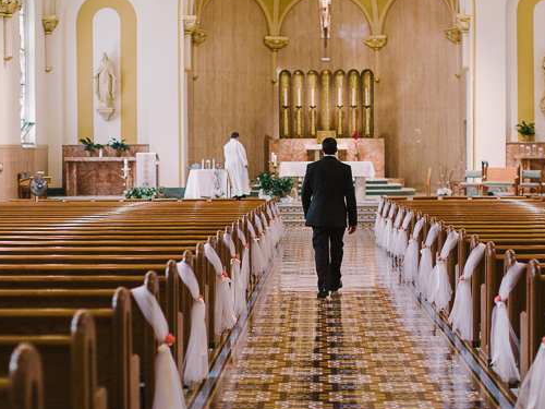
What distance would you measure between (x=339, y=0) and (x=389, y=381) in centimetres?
1717

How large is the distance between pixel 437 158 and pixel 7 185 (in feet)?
35.0

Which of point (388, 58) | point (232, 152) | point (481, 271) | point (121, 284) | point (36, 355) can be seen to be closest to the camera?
point (36, 355)

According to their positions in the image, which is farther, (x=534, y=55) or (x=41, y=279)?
(x=534, y=55)

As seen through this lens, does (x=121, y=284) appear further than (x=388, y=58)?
No

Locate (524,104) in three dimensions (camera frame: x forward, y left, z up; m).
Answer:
(16.62, -5.92, 2.35)

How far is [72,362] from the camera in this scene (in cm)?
218

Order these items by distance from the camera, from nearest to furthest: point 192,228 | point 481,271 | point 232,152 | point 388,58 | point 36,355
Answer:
point 36,355, point 481,271, point 192,228, point 232,152, point 388,58

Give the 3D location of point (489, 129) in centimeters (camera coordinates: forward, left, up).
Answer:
(1641, -502, 174)

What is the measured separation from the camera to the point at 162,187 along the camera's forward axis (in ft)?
54.4

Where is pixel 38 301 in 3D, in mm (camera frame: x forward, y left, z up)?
(3115, 997, -412)

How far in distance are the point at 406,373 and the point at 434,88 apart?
15.4 m

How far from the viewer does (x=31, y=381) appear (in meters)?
1.73

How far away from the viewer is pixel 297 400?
12.9 ft

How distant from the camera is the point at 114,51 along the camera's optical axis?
55.9 ft

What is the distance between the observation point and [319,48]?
66.2 feet

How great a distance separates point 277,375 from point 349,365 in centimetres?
49

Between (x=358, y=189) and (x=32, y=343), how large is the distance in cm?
1408

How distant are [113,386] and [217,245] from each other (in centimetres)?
240

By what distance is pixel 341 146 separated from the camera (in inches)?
765

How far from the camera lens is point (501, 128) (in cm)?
1637

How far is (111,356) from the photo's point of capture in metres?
2.75

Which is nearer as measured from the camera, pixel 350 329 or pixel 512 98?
pixel 350 329
